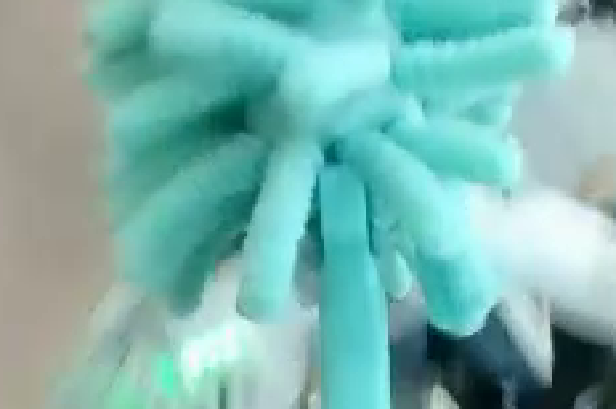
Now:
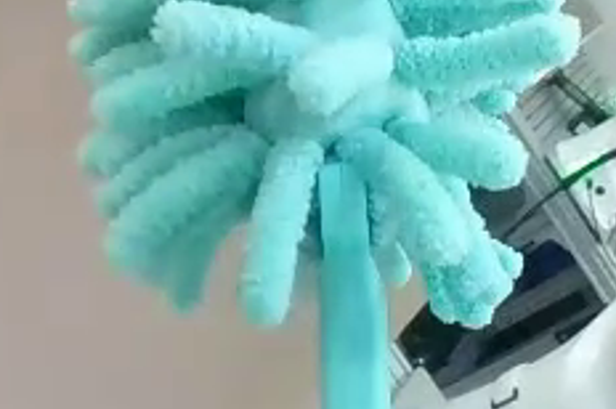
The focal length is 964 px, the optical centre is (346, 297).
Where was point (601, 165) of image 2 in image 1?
hidden
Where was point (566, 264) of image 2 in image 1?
hidden
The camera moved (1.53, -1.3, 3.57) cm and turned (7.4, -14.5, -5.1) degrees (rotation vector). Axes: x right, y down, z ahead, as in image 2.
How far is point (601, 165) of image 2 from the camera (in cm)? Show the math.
Same point in image 1: hidden, so can't triangulate
Depth ≈ 197.7 cm
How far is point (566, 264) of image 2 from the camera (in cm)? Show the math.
Same point in image 1: hidden, so can't triangulate
Depth ≈ 224.3 cm
